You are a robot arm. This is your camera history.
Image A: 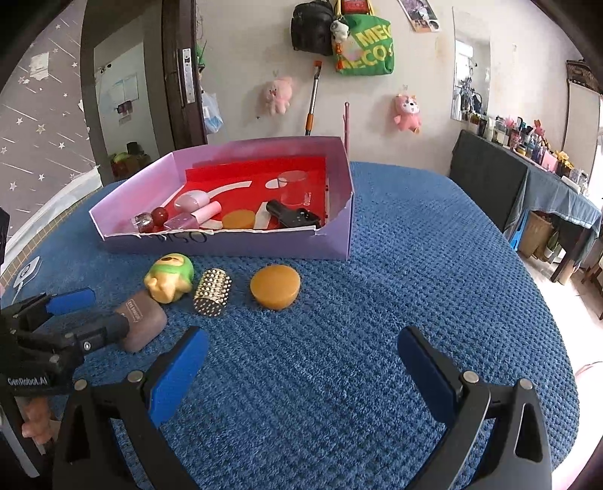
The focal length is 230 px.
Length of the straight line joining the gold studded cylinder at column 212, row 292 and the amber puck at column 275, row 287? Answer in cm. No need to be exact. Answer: 5
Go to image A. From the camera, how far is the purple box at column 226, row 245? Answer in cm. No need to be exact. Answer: 20
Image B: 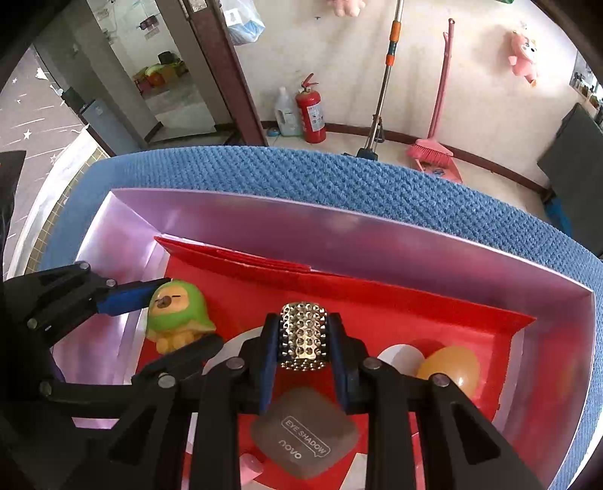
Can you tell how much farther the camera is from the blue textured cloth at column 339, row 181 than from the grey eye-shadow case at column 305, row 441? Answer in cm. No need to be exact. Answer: 8
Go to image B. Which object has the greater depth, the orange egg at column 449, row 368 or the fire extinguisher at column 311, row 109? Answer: fire extinguisher
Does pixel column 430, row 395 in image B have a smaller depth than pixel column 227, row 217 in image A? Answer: Yes
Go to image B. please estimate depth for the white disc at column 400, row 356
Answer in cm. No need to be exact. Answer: 11
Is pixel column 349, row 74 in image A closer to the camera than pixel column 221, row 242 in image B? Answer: No
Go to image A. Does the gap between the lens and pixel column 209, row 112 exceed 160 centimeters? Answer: No
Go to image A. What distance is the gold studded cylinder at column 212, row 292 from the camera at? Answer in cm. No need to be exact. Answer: 16
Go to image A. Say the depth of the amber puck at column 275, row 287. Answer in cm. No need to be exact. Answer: 17
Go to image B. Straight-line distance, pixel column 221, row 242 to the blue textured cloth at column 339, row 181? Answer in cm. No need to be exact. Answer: 10
